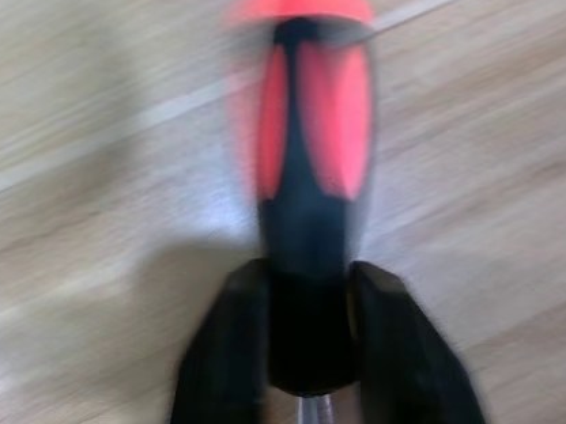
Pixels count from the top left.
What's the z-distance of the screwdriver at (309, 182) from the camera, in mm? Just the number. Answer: 116
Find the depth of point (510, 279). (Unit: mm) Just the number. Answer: 122
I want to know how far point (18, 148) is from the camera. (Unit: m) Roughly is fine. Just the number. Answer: 0.12
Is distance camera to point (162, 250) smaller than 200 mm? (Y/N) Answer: Y
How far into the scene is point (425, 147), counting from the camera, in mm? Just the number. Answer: 126
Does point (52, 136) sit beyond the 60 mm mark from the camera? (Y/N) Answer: Y
